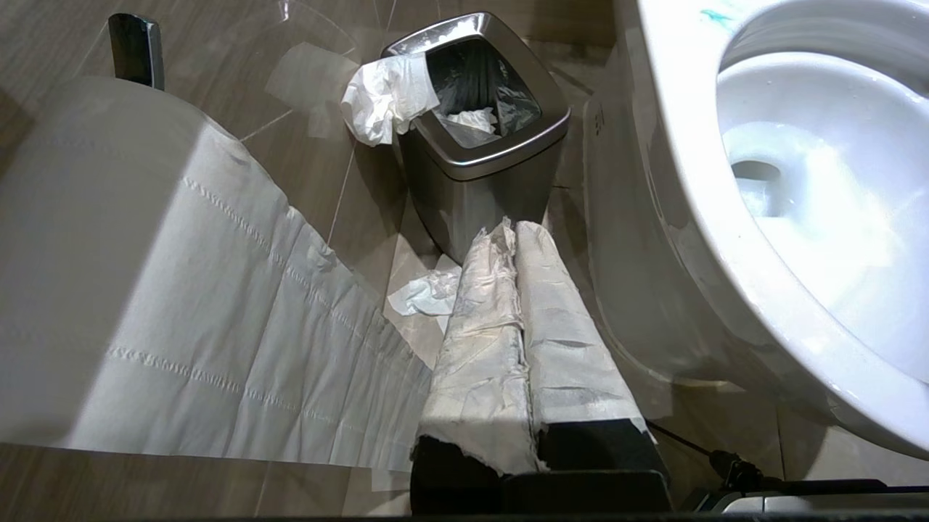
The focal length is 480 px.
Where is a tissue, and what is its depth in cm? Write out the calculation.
Pixel: (388, 96)
Edge pixels: (342, 114), (432, 87)
Apparent size = √((432 - 342)² + (114 - 87)²) = 94 px
Actual size ≈ 10.4 cm
Depth = focal length · actual size / apparent size = 480 · 10.4 / 94 = 53.1 cm
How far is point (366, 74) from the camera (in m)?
0.53
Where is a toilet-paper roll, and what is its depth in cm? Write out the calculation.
Pixel: (201, 343)
Edge pixels: (203, 455), (224, 131)
Apparent size = √((224 - 203)² + (455 - 131)²) = 325 px
Actual size ≈ 10.6 cm
Depth = focal length · actual size / apparent size = 480 · 10.6 / 325 = 15.7 cm
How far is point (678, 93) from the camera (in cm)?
39.7
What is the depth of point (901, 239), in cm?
49.0
